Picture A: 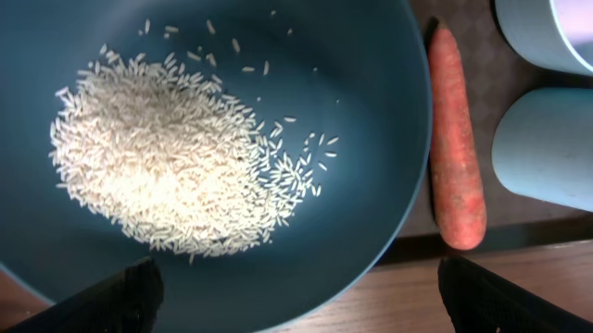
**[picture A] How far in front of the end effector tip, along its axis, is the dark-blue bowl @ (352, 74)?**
9.0 cm

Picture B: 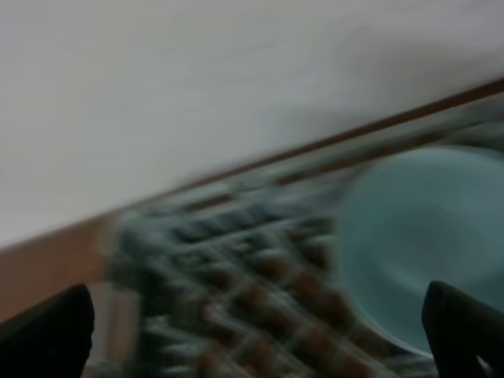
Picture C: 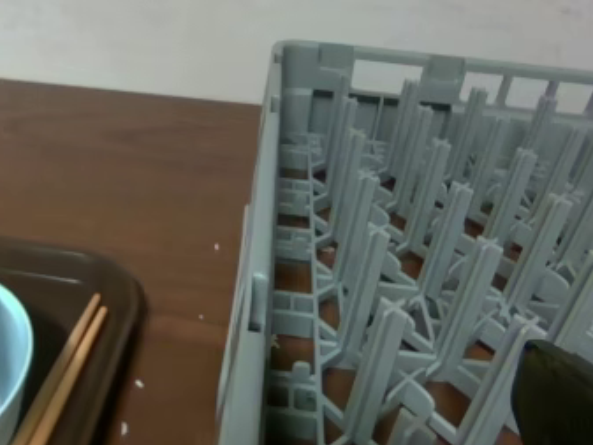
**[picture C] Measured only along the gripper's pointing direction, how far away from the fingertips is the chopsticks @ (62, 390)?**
14.4 cm

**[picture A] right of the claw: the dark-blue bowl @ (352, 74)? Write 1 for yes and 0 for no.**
1

